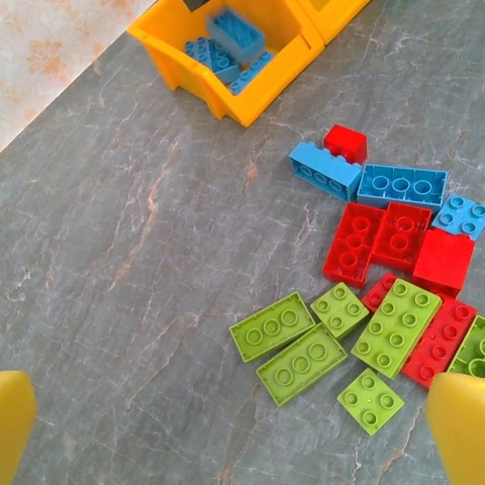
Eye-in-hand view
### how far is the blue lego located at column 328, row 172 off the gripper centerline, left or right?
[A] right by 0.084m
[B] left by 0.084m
A

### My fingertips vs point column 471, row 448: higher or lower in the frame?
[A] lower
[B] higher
B

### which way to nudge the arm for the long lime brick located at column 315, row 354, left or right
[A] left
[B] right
B

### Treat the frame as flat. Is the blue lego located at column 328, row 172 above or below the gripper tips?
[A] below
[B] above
B

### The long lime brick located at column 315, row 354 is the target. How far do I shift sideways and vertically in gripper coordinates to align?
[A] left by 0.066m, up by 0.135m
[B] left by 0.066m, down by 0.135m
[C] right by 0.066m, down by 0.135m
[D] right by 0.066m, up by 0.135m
C

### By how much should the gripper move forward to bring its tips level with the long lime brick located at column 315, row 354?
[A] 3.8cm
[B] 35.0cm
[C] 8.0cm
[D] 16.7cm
D

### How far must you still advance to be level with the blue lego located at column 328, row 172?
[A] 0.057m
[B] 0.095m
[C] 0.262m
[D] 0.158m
C

